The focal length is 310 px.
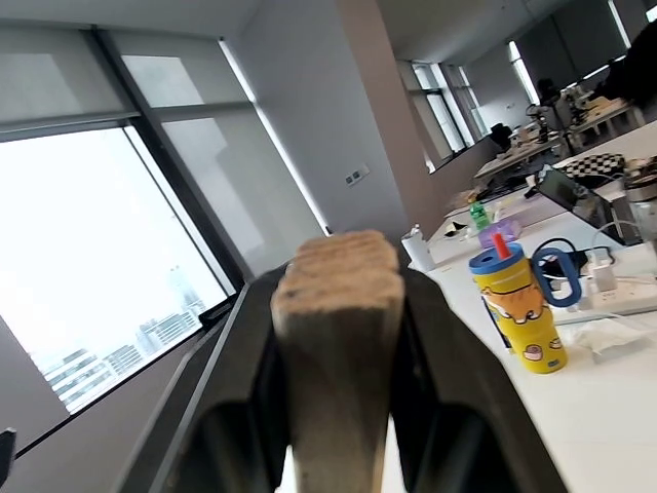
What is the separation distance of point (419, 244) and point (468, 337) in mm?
1199

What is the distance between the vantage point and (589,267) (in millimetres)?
575

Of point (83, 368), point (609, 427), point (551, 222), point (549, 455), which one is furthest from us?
point (83, 368)

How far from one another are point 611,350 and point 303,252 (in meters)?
0.588

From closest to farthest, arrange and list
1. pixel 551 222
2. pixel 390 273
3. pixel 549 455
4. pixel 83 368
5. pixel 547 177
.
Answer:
1. pixel 549 455
2. pixel 390 273
3. pixel 547 177
4. pixel 551 222
5. pixel 83 368

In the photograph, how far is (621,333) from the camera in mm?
477

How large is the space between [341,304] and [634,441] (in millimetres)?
474

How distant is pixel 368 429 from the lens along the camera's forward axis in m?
0.071

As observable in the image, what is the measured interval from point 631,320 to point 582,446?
0.792 ft

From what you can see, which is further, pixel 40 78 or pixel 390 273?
pixel 40 78

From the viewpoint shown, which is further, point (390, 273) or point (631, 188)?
point (631, 188)

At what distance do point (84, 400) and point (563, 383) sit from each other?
177.3cm

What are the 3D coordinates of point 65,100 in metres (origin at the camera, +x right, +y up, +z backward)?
(-1.409, 0.844, -1.616)

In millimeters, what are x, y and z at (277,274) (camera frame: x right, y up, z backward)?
(-15, -4, -82)

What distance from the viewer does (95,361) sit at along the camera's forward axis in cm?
148.7

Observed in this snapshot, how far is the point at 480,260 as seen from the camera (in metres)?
0.508

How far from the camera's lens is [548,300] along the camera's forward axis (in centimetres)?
47.9

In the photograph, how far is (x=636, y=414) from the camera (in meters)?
0.364

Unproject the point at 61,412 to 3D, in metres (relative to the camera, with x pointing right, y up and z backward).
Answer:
(-1.120, -0.621, -1.267)

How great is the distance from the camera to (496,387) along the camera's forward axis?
0.056 metres

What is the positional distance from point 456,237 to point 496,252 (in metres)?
0.998

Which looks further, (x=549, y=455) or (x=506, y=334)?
(x=506, y=334)

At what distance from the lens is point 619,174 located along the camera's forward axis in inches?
40.55
